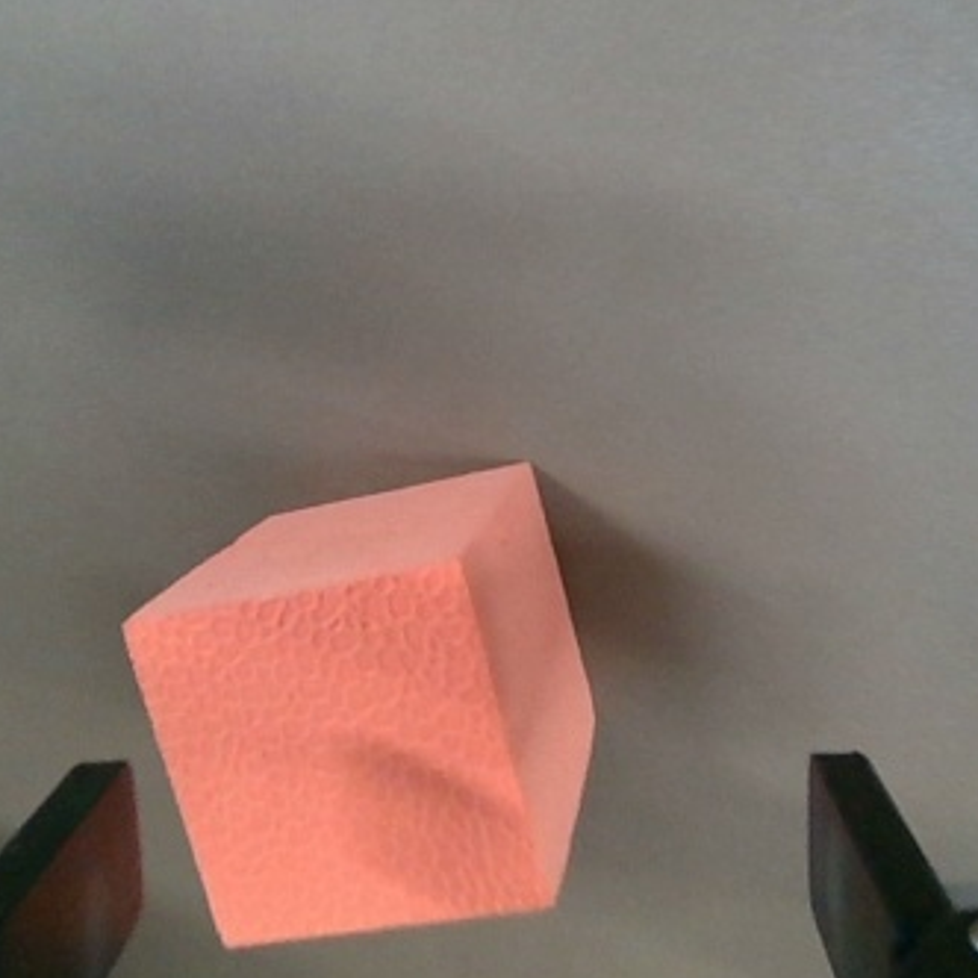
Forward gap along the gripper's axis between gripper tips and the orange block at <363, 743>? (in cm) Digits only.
0.9

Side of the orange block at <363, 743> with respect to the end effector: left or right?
left

